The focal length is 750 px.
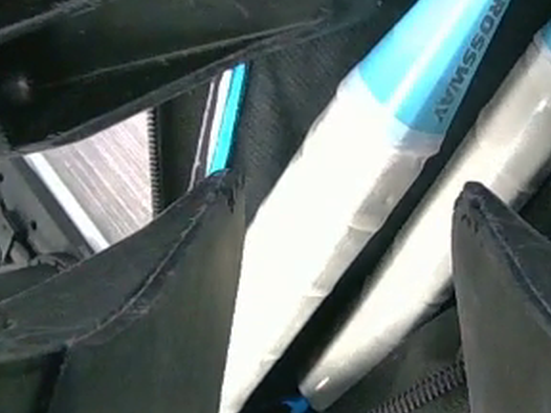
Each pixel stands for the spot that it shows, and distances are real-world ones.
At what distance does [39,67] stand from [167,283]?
2.35 inches

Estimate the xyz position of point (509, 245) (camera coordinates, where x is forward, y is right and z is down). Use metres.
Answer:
(0.104, 0.033, 0.006)

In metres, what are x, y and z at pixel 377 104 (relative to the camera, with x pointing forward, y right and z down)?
(0.148, 0.020, -0.020)

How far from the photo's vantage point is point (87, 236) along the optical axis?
0.417 m

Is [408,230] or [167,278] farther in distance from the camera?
[408,230]

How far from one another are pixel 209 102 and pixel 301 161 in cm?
2.6

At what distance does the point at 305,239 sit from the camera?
17.3cm

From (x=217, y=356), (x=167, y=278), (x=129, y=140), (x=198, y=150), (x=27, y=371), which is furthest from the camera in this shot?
(x=129, y=140)

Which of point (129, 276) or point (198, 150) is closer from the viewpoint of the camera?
point (129, 276)

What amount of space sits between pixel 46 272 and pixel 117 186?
6.9cm

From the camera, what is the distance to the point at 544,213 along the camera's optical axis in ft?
0.514

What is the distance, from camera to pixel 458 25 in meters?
0.138

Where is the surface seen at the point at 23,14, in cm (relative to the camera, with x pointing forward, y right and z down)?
(12.0, -4.0, -3.0)

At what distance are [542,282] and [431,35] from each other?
0.213 ft

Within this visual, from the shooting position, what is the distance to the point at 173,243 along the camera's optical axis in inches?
4.23

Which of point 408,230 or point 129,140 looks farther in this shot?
point 129,140

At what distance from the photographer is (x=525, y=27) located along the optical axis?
163 mm

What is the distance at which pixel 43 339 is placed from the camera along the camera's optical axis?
0.246 feet

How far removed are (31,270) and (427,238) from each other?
0.298m

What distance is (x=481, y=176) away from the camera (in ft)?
0.565

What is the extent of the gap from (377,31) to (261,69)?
2.8cm

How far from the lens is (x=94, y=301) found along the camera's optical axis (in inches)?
3.48

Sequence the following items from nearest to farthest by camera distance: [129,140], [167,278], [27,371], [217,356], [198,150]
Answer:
[27,371] → [167,278] → [217,356] → [198,150] → [129,140]
